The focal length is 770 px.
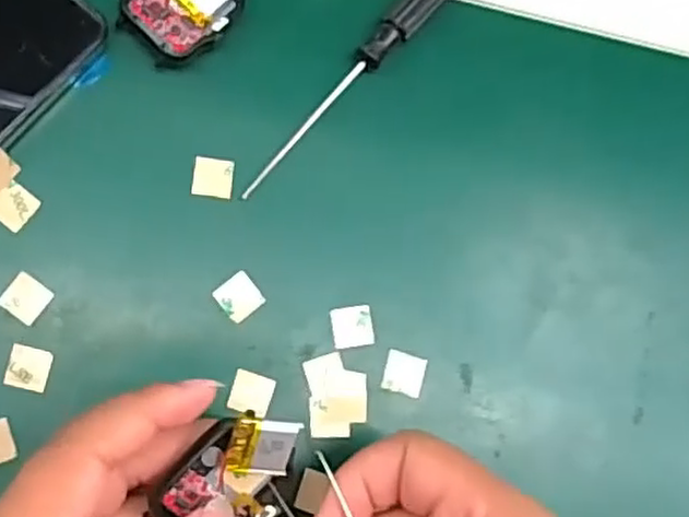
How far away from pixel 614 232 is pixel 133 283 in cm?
20.0

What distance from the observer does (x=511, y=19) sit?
0.335 metres

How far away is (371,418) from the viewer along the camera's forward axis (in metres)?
0.301

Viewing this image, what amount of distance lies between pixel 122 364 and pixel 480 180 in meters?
0.162

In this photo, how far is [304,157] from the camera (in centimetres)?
30.9

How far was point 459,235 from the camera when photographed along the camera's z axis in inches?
12.72

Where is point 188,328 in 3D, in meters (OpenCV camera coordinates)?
(-0.061, 0.027, 0.290)

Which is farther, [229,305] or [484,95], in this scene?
[484,95]

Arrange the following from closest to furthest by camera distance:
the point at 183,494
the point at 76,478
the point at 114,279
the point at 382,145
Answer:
the point at 76,478
the point at 183,494
the point at 114,279
the point at 382,145

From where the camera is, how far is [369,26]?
0.323 m

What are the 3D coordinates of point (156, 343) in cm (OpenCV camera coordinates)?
(-7.2, 3.3, 28.6)

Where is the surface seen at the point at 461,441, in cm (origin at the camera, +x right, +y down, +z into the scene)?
(4.3, 7.1, 30.9)

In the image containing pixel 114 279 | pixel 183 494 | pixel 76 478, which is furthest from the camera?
pixel 114 279

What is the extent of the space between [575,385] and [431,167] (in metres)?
0.104

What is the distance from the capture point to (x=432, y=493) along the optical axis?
0.250 metres

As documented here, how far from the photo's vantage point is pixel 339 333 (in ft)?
0.999

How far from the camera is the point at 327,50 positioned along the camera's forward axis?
31.7cm

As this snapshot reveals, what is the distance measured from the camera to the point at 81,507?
210mm

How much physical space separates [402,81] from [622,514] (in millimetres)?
191

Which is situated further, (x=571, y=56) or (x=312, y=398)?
(x=571, y=56)

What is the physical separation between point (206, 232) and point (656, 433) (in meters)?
0.196

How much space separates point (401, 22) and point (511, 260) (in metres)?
0.106
